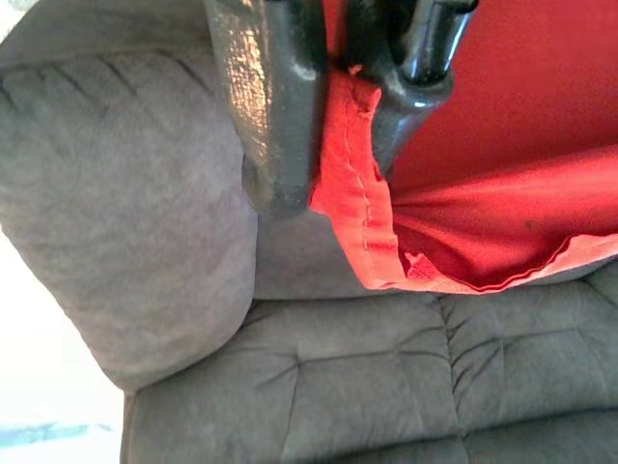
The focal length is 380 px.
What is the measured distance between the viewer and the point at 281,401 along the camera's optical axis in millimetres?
765

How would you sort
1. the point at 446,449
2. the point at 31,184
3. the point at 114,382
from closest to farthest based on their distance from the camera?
the point at 31,184 < the point at 114,382 < the point at 446,449

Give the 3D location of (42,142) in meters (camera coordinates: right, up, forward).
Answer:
(-0.211, 0.069, 0.296)

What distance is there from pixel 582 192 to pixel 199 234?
397 mm

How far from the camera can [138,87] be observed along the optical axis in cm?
31.5

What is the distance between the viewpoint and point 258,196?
0.257 feet

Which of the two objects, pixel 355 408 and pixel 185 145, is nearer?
pixel 185 145

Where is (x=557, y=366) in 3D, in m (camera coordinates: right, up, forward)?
(0.615, -0.342, 0.952)

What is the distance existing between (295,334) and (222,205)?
46.6cm

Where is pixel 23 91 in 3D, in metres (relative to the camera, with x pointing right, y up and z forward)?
(-0.219, 0.105, 0.287)

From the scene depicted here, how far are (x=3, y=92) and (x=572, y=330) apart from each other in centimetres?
121.0

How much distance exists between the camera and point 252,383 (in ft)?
2.474

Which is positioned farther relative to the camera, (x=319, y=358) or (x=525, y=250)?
(x=319, y=358)

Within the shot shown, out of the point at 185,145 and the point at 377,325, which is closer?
the point at 185,145

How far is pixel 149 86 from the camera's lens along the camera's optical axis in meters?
0.319

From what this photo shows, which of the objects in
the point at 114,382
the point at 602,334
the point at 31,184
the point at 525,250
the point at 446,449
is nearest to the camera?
the point at 525,250

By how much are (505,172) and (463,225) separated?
0.018 metres

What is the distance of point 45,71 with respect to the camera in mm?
295

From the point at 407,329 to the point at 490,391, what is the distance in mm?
257

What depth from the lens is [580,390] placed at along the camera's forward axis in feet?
3.140

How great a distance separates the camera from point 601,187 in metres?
0.094

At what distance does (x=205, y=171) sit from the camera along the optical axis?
374 mm

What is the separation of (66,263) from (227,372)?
1.409 feet
